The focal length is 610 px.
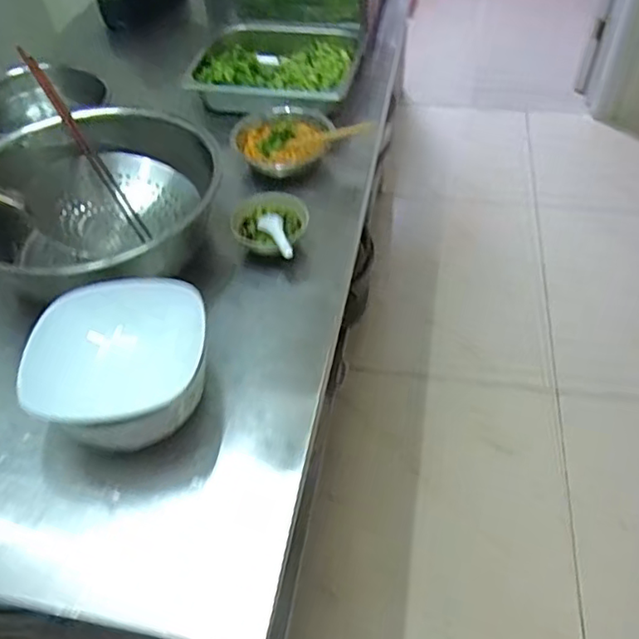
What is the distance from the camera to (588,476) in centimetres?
151.5

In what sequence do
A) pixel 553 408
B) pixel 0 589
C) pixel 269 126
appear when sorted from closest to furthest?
pixel 0 589 → pixel 269 126 → pixel 553 408

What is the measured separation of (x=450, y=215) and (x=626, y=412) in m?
0.843

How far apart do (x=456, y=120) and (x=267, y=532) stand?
7.600 ft

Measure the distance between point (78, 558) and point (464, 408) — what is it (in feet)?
3.796

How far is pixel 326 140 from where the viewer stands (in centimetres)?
101.5

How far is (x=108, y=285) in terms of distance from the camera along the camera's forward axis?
72.5cm

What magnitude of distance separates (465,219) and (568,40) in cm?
104.6

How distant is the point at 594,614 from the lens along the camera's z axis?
4.456 ft

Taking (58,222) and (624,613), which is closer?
(58,222)

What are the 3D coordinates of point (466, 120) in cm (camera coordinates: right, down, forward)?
(62.2, -83.9, 256.8)

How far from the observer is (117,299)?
0.702m

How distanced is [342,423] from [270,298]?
0.776 m

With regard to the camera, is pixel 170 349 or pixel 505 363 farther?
pixel 505 363

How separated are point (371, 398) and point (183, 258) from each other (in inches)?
34.06

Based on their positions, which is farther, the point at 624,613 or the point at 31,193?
the point at 624,613

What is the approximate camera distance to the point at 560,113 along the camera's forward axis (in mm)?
2408

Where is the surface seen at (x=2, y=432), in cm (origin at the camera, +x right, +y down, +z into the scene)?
(-36.8, 13.1, 70.5)

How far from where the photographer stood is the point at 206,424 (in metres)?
0.716

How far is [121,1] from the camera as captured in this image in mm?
1370

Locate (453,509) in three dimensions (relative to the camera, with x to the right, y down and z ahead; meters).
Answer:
(0.305, 0.433, 1.384)

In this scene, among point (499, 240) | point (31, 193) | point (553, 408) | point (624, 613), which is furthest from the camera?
point (499, 240)

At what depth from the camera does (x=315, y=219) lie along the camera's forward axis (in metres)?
1.016
